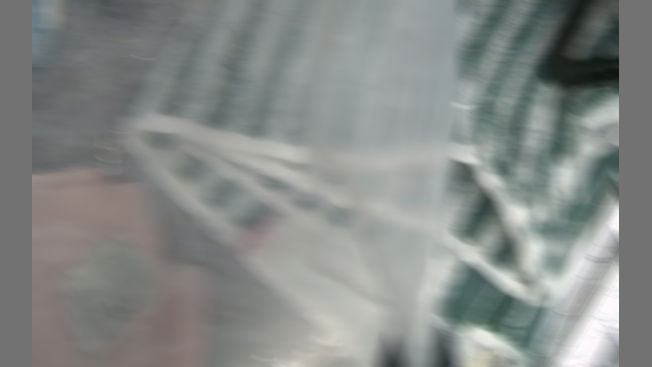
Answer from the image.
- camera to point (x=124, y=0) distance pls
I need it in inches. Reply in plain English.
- The depth at point (x=124, y=0) is 9.1 in.
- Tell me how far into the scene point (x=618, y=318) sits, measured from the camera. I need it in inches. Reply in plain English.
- From where the picture was taken, point (x=618, y=318) is about 8.7 in away.
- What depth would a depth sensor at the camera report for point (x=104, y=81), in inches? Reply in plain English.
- Point (x=104, y=81) sits 9.0 in from the camera.
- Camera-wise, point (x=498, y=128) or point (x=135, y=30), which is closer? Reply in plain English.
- In the comparison between point (x=498, y=128) and point (x=135, y=30), the closer to the camera is point (x=498, y=128).
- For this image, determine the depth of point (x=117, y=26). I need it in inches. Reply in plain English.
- The image puts point (x=117, y=26) at a depth of 9.1 in.
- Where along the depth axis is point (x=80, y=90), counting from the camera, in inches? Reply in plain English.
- The range from the camera to point (x=80, y=90) is 9.0 in.
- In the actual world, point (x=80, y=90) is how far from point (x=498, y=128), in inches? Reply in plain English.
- The distance separating point (x=80, y=90) and point (x=498, y=128) is roughly 7.5 in.
